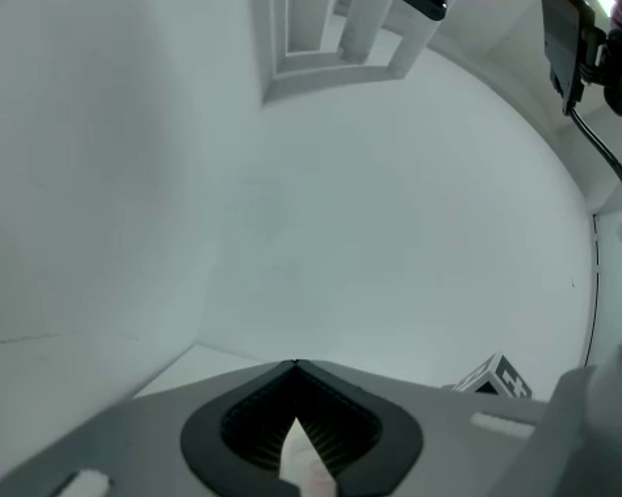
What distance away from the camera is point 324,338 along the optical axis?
533 mm

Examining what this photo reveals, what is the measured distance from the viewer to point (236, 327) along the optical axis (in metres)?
0.51

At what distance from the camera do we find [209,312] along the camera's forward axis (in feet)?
1.67

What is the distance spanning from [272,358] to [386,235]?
1.653ft

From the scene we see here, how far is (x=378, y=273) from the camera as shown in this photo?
0.58m

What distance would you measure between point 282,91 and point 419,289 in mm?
847

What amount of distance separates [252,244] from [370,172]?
0.44m

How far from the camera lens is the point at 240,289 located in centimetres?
52.9

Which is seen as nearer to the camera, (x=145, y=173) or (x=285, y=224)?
(x=145, y=173)

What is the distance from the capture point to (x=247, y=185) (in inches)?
22.55

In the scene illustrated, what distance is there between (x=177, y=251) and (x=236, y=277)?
0.21 m

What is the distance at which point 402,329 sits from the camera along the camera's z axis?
0.56 m

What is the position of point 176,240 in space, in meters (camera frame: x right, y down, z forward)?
(-0.260, -0.020, 0.338)

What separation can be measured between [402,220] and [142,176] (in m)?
0.66

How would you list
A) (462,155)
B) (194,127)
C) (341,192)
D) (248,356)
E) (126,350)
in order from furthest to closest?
(462,155) → (341,192) → (248,356) → (194,127) → (126,350)

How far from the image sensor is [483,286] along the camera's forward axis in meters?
0.62

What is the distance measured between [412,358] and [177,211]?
0.76 m

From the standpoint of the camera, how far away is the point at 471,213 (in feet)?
2.16

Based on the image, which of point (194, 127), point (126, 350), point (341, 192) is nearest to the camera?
point (126, 350)

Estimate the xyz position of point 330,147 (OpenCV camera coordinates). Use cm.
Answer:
(6.4, -33.3, 62.2)

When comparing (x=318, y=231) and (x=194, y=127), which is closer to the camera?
(x=194, y=127)

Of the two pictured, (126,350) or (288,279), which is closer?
(126,350)

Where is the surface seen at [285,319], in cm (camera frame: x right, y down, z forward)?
(-7.1, 19.9, 53.0)
